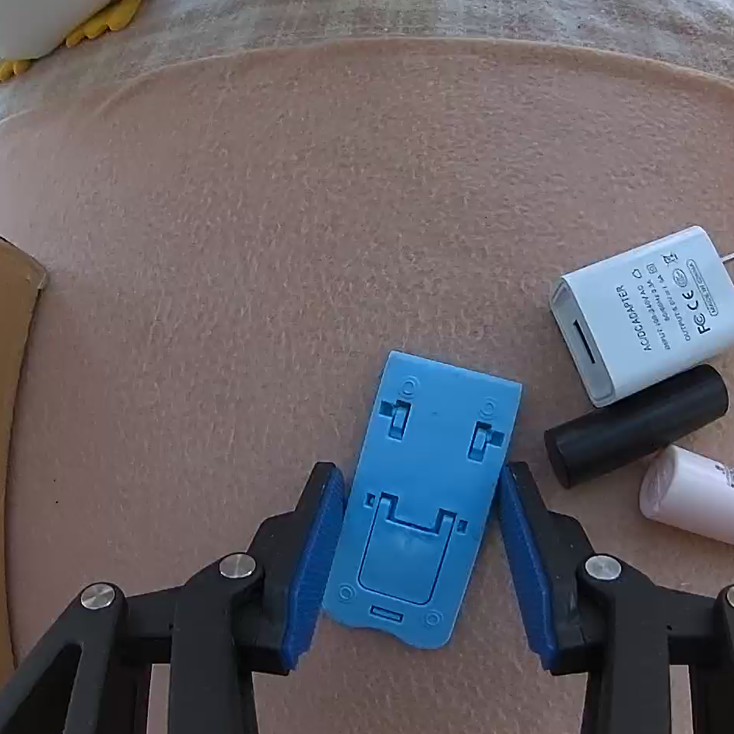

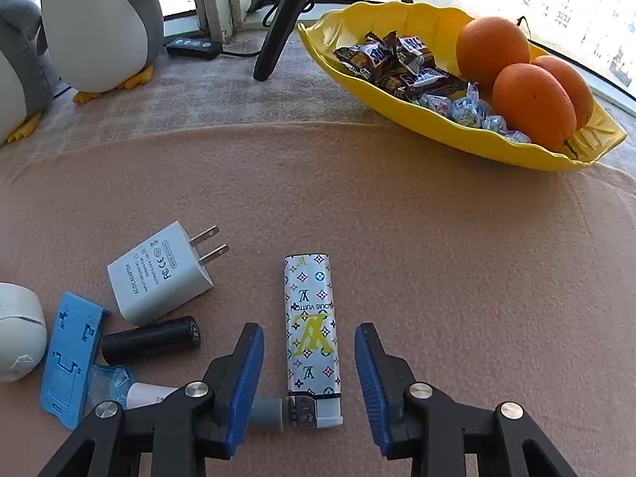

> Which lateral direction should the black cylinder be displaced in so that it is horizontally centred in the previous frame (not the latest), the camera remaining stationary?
left
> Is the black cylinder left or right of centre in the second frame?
left
